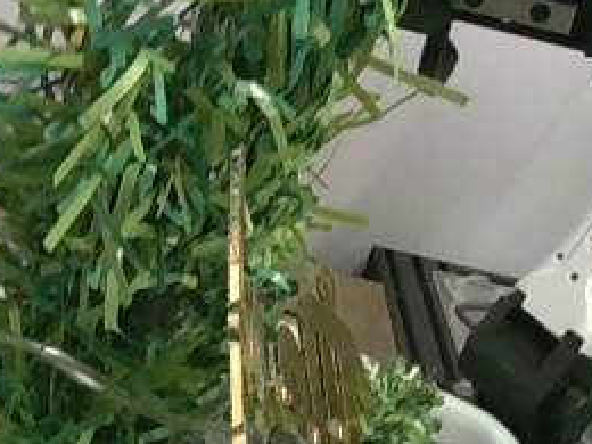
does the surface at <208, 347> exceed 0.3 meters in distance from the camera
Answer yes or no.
no
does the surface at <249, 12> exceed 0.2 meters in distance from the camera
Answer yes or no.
no
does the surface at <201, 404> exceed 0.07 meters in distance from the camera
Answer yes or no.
yes
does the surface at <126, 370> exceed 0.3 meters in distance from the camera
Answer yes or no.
no
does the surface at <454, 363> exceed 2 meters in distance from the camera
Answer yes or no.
no
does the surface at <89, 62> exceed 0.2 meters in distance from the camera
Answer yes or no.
no
